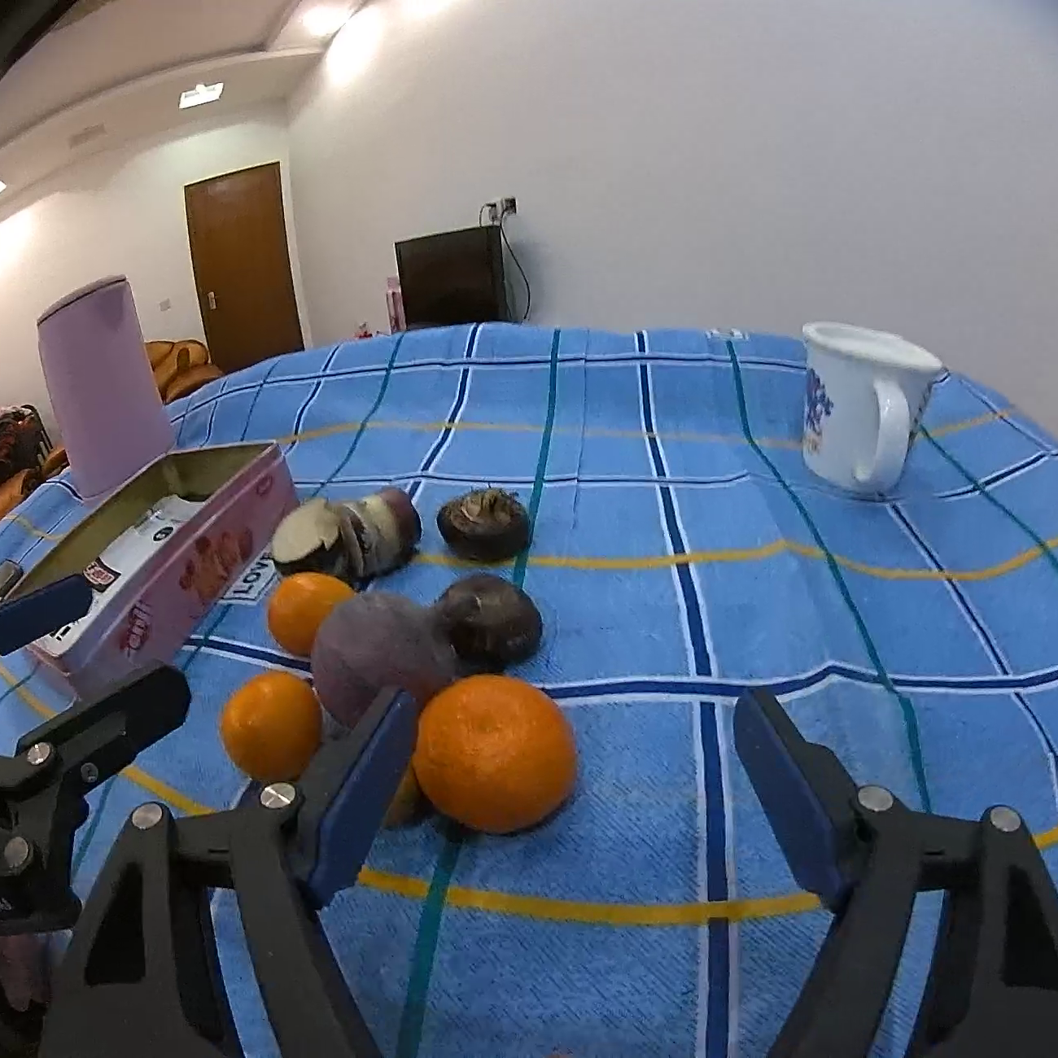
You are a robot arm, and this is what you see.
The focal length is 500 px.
Which lies at a shorter distance from the camera: the large orange at [496, 747] or the dark round fruit at [483, 526]?
The nearer one is the large orange.
To grasp the dark round fruit at [483, 526], what opening width is needed in millimetres?
Around 42mm across.
Along the viewing direction, how far away is the small orange at [271, 725] in millimetres?
Roughly 134mm.
